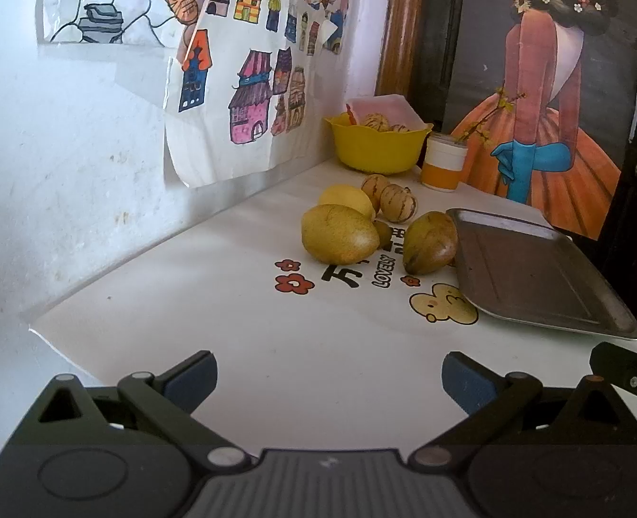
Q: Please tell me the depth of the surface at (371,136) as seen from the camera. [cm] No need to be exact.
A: 59 centimetres.
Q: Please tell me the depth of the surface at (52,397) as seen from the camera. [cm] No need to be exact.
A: 7 centimetres.
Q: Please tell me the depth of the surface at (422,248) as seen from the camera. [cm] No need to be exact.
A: 30 centimetres.
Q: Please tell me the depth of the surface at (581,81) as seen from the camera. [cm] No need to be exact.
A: 70 centimetres.
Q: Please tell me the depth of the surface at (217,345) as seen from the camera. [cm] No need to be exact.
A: 20 centimetres.
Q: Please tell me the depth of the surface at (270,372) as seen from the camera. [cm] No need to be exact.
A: 19 centimetres.
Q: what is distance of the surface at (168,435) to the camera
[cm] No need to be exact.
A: 6 centimetres.
